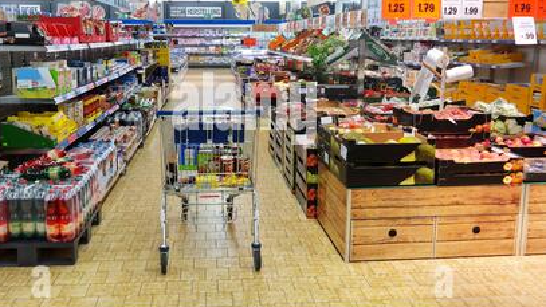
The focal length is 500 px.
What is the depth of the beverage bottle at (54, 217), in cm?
366.2
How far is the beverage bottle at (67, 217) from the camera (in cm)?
366.4
